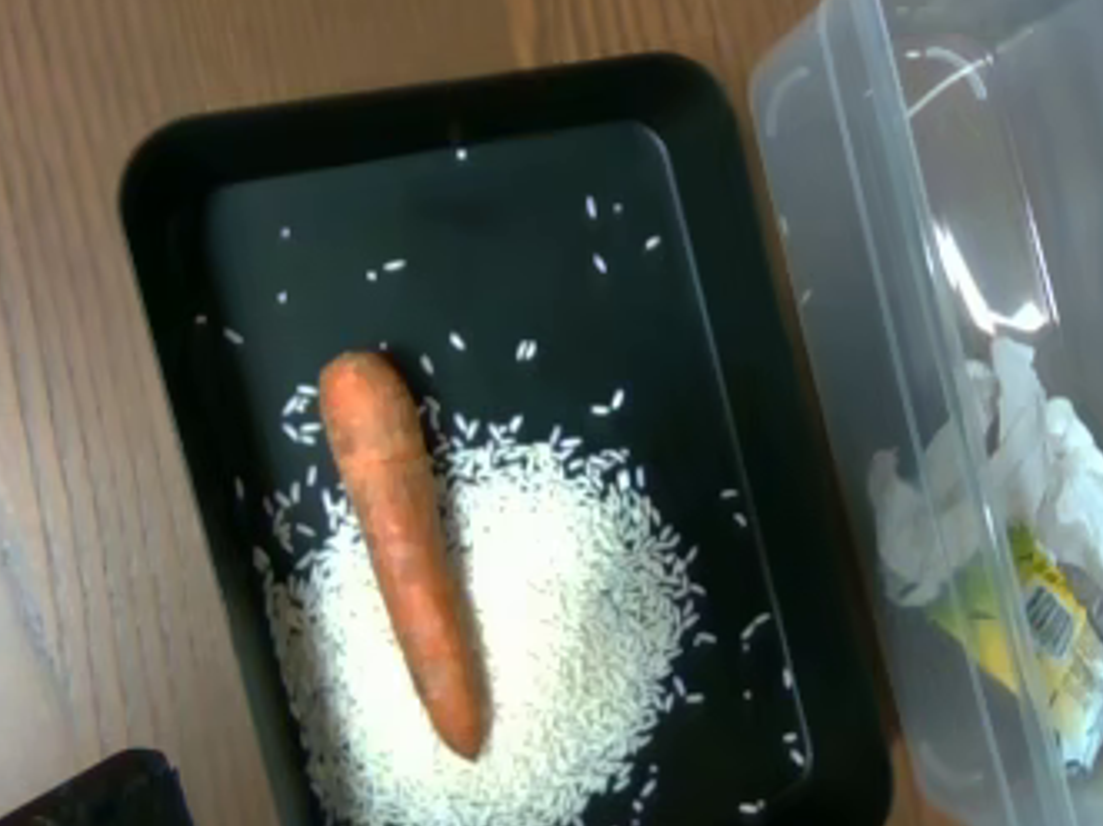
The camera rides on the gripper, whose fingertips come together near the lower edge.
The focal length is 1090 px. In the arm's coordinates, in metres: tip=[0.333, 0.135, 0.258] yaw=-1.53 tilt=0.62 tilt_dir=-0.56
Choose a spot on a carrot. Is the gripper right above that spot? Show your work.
Carrot: at (374, 434)
Where the gripper would land: (345, 562)
Offset right in the picture ≈ 0.005 m
Offset up in the picture ≈ 0.040 m
Picture right, in the arm's axes = (cos(yaw), sin(yaw)) = (cos(-1.53), sin(-1.53)) = (0.041, -0.999)
Picture up, in the arm's axes = (-sin(yaw), cos(yaw)) = (0.999, 0.041)
Move = offset right × picture right + offset up × picture up = 0.005 × (0.041, -0.999) + 0.040 × (0.999, 0.041) = (0.040, -0.003) m
Goal = tip + move = (0.333, 0.135) + (0.040, -0.003) = (0.373, 0.132) m
Length of the move = √(0.040² + (-0.003)²) = 0.040 m
Lined up (within 0.02 m)? 0.040 ≥ 0.02, so no
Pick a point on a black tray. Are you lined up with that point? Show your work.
Black tray: at (448, 174)
Where the gripper would land: (345, 562)
Offset right in the picture ≈ 0.029 m
Offset up in the picture ≈ 0.127 m
Picture right, in the arm's axes = (cos(yaw), sin(yaw)) = (cos(-1.53), sin(-1.53)) = (0.041, -0.999)
Picture up, in the arm's axes = (-sin(yaw), cos(yaw)) = (0.999, 0.041)
Move = offset right × picture right + offset up × picture up = 0.029 × (0.041, -0.999) + 0.127 × (0.999, 0.041) = (0.128, -0.024) m
Goal = tip + move = (0.333, 0.135) + (0.128, -0.024) = (0.461, 0.111) m
Length of the move = √(0.128² + (-0.024)²) = 0.130 m
Lined up (within 0.02 m)? 0.130 ≥ 0.02, so no
